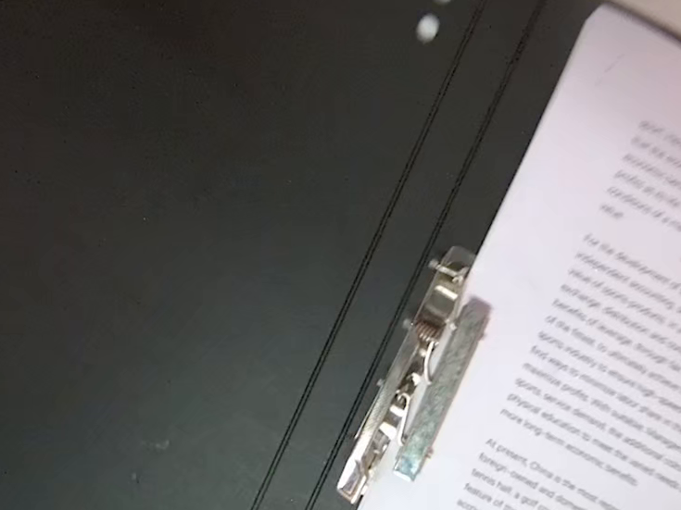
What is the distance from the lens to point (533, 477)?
0.763 feet

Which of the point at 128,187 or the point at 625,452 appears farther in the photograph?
the point at 128,187

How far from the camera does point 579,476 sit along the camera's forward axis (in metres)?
0.228

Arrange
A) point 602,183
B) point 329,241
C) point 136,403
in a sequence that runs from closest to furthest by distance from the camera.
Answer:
1. point 602,183
2. point 329,241
3. point 136,403

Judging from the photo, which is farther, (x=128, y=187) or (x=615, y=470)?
(x=128, y=187)

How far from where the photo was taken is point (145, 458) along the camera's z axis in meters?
0.274

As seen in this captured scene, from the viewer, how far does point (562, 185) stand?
22.5cm

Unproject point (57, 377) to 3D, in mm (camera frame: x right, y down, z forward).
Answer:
(-110, 47, 281)

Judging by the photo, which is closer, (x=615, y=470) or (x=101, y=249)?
(x=615, y=470)

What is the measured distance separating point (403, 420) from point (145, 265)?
11.7 cm

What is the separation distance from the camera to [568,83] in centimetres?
22.3

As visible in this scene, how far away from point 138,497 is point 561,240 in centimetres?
19.7

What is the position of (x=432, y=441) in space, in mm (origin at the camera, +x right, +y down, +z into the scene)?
(37, 69, 241)

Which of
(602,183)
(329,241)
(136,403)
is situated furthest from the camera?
(136,403)

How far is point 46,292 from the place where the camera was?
28.0cm

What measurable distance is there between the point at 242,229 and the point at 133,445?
9.5 centimetres

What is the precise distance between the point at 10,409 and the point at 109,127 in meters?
0.116

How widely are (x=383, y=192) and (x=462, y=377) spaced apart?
0.242 feet

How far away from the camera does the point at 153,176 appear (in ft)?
0.874

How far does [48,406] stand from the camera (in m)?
0.283

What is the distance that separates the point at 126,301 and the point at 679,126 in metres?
0.225

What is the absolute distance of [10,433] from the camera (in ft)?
0.944

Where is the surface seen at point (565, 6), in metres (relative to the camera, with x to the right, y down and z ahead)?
(0.085, -0.087, 0.223)
